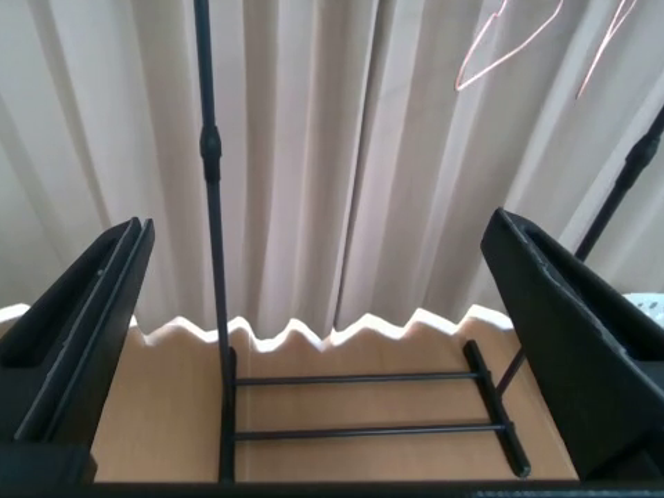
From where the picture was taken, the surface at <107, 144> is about 96.1 cm away.
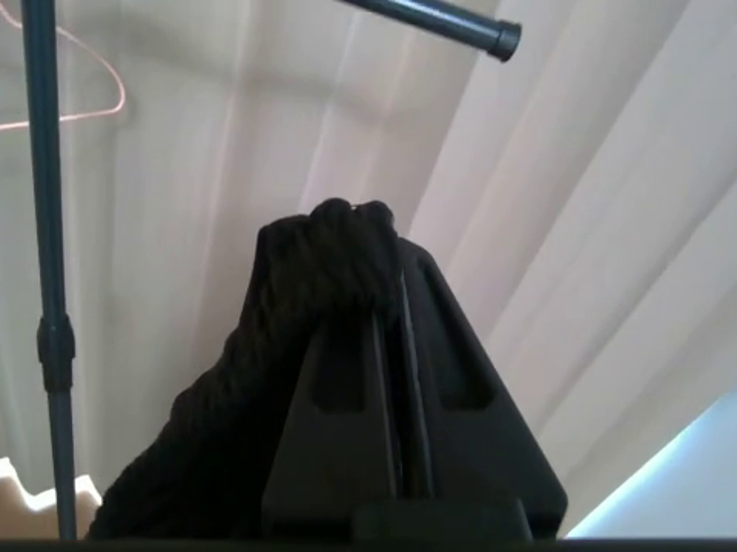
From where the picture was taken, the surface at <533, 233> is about 71.9 cm away.
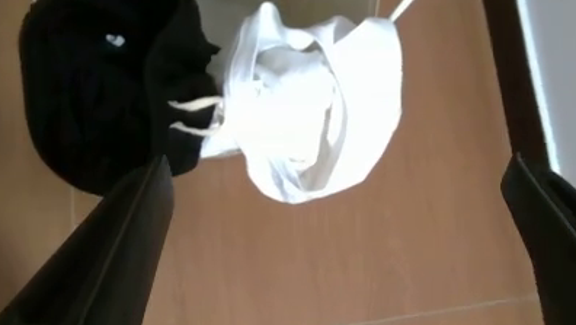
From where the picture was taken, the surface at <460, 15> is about 100.9 cm away.
